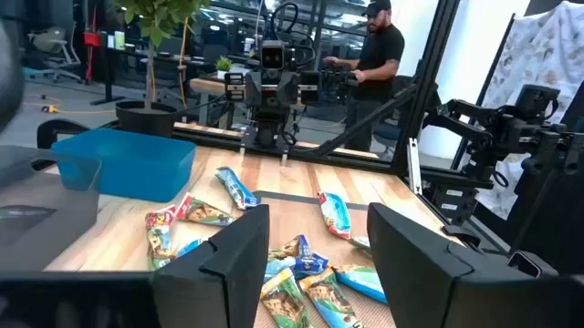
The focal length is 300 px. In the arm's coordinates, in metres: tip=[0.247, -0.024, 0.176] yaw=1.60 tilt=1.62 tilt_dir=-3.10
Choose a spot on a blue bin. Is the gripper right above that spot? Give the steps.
Blue bin: at (142, 178)
Where the gripper would land: below the image
Error right in the image ~ -0.218 m
Error up in the image ~ 0.320 m
Image right, in the arm's axes = (cos(yaw), sin(yaw)) = (cos(1.60), sin(1.60)) = (-0.029, 1.000)
Image up, in the arm's axes = (-sin(yaw), cos(yaw)) = (-1.000, -0.029)
Move = error right * image right + error up * image up = -0.218 * (-0.029, 1.000) + 0.320 * (-1.000, -0.029) = (-0.314, -0.227) m
Target = tip + move = (0.247, -0.024) + (-0.314, -0.227) = (-0.067, -0.251) m
Distance to move = sqrt((-0.314)**2 + (-0.227)**2) = 0.387 m
Lined up (within 0.02 m)? 0.387 >= 0.02, so no
